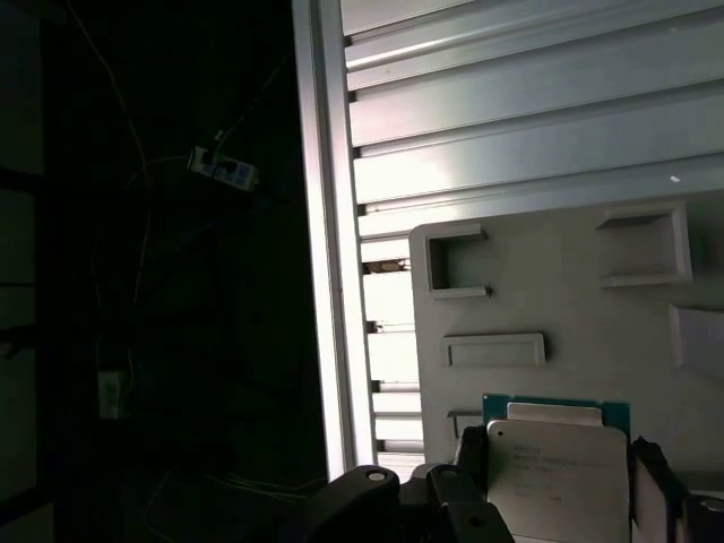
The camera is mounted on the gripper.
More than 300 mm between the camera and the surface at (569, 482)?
No.

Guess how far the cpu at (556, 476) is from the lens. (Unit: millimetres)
149 mm.

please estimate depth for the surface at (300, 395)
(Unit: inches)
43.7 in.

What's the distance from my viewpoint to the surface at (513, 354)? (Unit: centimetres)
25.3 cm.

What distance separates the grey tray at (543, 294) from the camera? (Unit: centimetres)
25.6 cm.

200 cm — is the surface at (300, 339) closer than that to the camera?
Yes.

